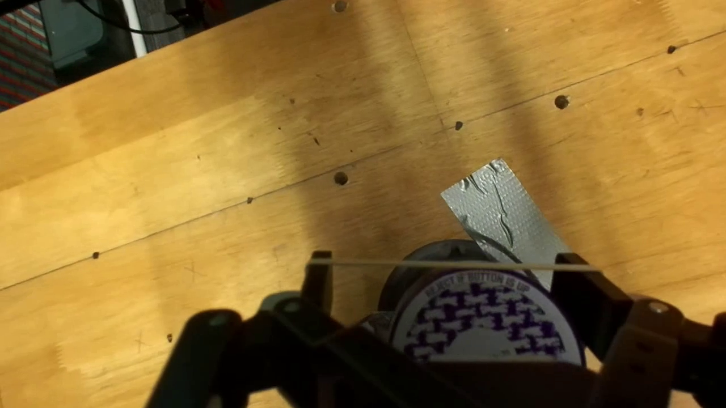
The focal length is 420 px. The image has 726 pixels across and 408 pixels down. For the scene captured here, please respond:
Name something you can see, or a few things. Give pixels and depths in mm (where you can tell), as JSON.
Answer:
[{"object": "jar lid", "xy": [493, 306], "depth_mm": 152}, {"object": "rubber band", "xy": [363, 262]}, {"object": "bench", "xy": [169, 187], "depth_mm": 316}]

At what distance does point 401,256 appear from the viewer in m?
0.29

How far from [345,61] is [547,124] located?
0.15m

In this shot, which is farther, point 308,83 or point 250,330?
point 308,83

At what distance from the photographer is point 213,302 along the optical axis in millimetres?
299

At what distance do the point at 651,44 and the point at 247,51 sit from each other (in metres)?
0.29

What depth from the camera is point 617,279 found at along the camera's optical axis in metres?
0.27

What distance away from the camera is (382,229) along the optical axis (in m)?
0.29

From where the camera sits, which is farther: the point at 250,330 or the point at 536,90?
the point at 536,90

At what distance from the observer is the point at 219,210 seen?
0.31 metres

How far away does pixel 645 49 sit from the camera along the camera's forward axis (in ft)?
0.93

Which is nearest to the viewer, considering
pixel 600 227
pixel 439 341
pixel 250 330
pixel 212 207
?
pixel 250 330

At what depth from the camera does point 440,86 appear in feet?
0.98

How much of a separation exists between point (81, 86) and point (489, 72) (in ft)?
1.06

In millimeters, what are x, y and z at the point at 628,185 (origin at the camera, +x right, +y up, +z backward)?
(173, 14, -274)

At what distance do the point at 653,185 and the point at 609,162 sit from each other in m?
0.03

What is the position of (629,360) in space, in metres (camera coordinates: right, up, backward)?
(0.055, -0.032, -0.087)

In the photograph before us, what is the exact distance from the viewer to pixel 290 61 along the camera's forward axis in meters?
0.32
